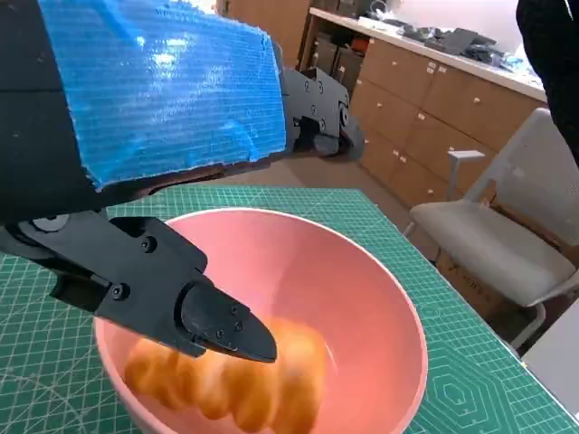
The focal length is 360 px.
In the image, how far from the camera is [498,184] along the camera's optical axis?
1274mm

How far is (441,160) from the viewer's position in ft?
5.921

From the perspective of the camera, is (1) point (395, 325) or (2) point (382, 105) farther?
(2) point (382, 105)

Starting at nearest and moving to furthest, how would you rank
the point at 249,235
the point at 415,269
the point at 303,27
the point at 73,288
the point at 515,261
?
the point at 73,288
the point at 249,235
the point at 415,269
the point at 515,261
the point at 303,27

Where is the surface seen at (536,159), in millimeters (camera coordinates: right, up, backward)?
(815, 196, -1156)

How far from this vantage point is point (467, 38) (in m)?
1.863

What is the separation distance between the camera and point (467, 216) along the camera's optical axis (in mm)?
1229

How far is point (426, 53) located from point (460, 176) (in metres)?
0.736

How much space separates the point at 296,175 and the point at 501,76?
110.7 cm

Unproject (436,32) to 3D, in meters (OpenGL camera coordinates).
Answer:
(0.864, 1.093, -2.051)

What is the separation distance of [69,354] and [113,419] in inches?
2.49

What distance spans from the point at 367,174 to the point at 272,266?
209.5 cm

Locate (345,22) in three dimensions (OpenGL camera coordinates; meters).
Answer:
(0.399, 1.389, -2.482)

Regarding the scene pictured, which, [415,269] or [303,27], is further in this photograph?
[303,27]

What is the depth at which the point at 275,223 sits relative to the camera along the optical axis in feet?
1.017

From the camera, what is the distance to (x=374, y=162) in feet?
7.334

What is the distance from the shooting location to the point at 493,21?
1.909 m

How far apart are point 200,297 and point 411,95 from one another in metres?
2.117

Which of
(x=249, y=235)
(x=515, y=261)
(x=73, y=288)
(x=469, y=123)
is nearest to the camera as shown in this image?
(x=73, y=288)

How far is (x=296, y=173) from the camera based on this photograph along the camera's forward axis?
2110 millimetres

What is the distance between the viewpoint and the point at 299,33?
3054 millimetres

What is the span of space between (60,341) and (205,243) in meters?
0.129
